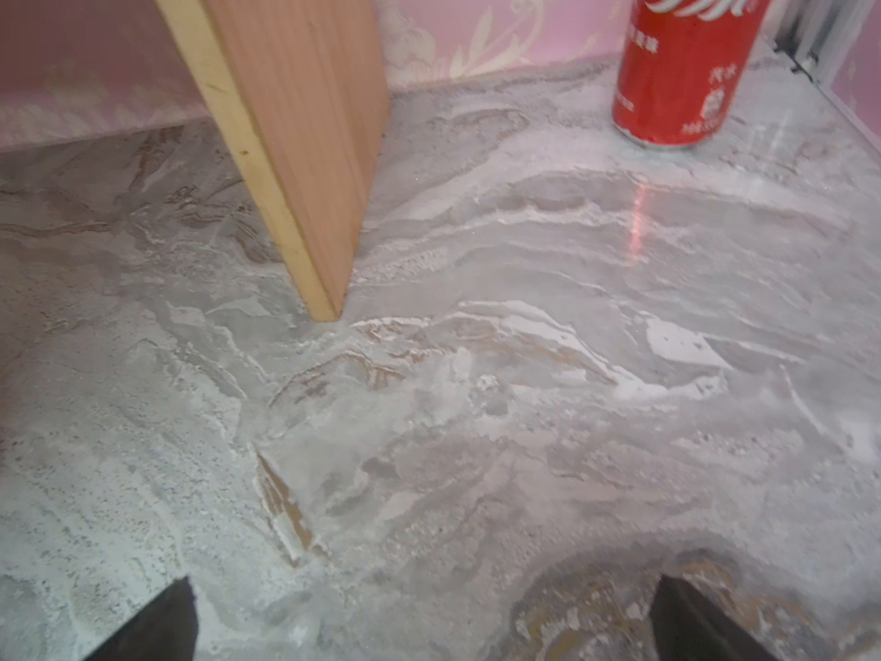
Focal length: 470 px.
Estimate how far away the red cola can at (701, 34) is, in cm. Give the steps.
Real span ≈ 6.4 cm
Opposite edges: (629, 19), (754, 45)
Apparent span = √((754 − 629)² + (45 − 19)²) = 128 px
Depth = focal length × real span ÷ apparent span = 470 × 6.4 ÷ 128 = 23.5 cm
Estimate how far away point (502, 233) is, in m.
0.271
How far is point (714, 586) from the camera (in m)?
0.162
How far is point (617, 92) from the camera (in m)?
0.293
